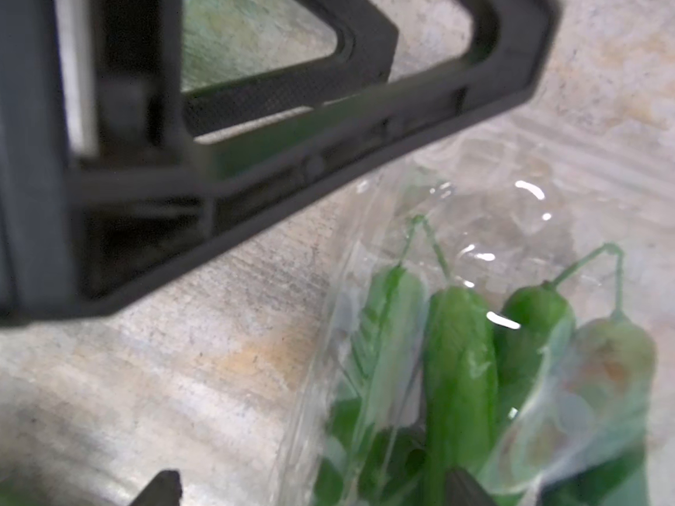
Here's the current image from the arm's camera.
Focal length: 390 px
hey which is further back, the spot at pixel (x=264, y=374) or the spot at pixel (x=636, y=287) The spot at pixel (x=636, y=287).
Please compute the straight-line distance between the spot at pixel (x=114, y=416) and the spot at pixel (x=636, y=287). 22.3 cm.
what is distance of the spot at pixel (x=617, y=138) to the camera 18.3 cm.
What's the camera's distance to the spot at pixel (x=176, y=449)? 14.7 cm.
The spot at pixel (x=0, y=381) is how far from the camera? 14.0 cm.
